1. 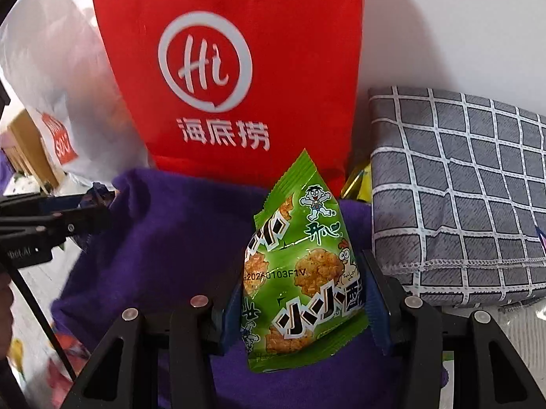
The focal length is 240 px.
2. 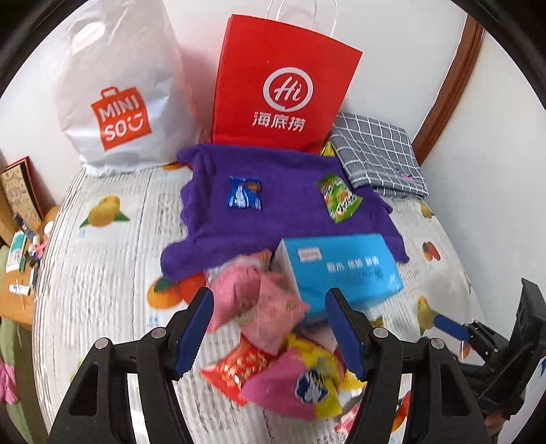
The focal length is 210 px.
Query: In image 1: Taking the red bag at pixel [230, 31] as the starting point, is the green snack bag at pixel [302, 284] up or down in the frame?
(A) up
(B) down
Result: (B)
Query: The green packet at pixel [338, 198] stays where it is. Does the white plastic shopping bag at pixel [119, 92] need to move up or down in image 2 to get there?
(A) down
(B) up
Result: (A)
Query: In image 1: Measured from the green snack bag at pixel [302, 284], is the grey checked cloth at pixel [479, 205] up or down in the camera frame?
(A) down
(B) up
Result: (B)
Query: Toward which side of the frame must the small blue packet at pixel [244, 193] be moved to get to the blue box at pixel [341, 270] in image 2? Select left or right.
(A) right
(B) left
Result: (A)
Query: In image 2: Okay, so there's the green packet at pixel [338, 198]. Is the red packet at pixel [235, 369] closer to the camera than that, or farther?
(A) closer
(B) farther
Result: (A)
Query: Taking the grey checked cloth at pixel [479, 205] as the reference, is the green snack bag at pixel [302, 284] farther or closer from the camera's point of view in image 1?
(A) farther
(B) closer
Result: (B)
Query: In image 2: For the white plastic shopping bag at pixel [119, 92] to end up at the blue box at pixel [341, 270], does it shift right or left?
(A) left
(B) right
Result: (B)
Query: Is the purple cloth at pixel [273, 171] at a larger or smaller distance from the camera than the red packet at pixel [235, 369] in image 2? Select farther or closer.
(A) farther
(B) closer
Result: (A)
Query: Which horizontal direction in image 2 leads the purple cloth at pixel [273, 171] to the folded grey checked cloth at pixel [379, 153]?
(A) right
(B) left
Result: (A)
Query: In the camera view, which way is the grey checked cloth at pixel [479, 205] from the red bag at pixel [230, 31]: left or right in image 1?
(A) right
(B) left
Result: (A)
